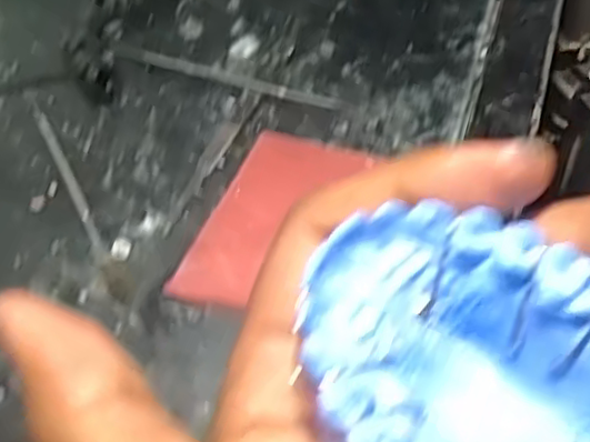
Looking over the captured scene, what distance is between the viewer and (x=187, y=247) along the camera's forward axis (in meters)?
0.317

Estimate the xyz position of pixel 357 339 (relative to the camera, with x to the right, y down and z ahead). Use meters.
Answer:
(0.011, 0.021, 0.127)

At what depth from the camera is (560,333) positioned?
0.126 m

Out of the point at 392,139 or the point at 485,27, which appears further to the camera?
the point at 485,27

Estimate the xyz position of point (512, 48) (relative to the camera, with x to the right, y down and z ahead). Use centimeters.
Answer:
(11.6, -9.2, 37.8)

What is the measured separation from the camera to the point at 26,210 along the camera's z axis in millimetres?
340

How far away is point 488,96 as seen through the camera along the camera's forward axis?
360 mm

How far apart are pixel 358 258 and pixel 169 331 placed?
177 millimetres

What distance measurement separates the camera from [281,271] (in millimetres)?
148

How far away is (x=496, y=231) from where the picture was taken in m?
0.129

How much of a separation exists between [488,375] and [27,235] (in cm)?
25.5

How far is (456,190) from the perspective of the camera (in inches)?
5.40

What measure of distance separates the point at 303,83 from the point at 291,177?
66 mm

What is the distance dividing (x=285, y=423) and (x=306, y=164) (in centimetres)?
21.3

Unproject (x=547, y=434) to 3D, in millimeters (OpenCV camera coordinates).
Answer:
(46, 39, 128)

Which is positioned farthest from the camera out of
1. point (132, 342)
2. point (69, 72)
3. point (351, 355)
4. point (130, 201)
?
point (69, 72)

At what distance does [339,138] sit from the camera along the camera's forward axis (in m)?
0.351

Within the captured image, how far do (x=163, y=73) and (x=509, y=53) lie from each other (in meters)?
0.184

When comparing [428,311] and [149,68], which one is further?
[149,68]

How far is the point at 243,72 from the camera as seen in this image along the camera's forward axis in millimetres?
378

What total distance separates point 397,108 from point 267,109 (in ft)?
0.216

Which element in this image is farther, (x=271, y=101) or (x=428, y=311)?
(x=271, y=101)

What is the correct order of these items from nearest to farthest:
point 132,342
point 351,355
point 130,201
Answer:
1. point 351,355
2. point 132,342
3. point 130,201
